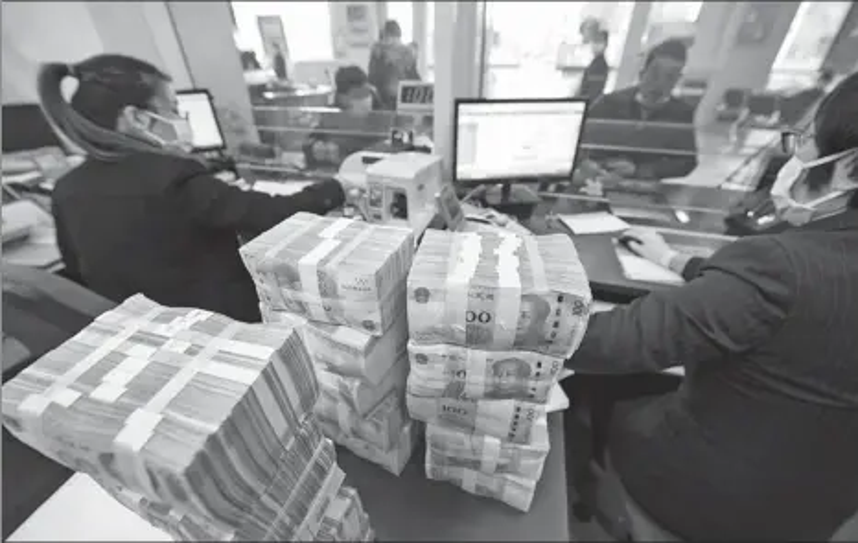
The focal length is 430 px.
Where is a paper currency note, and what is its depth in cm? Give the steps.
Pixel: (481, 372)
Edge pixels: (411, 369), (556, 378)
Span in the image = √((556 - 411)² + (378 - 369)²) = 145 px
Actual span ≈ 15.4 cm
Depth = focal length × actual span / span in the image = 430 × 15.4 / 145 = 45.7 cm
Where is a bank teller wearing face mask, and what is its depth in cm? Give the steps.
Pixel: (153, 196)
Edge pixels: (43, 67), (256, 317)
Span in the image = √((256 - 43)² + (317 - 67)²) = 328 px
Actual span ≈ 64.0 cm
Depth = focal length × actual span / span in the image = 430 × 64.0 / 328 = 83.9 cm
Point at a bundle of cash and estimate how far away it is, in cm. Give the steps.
Pixel: (498, 293)
Edge pixels: (407, 284), (591, 300)
Span in the image = √((591 - 407)² + (300 - 284)²) = 185 px
Actual span ≈ 18.3 cm
Depth = focal length × actual span / span in the image = 430 × 18.3 / 185 = 42.5 cm
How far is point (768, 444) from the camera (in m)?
0.63
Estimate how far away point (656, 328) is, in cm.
58.2
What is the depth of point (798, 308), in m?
0.54
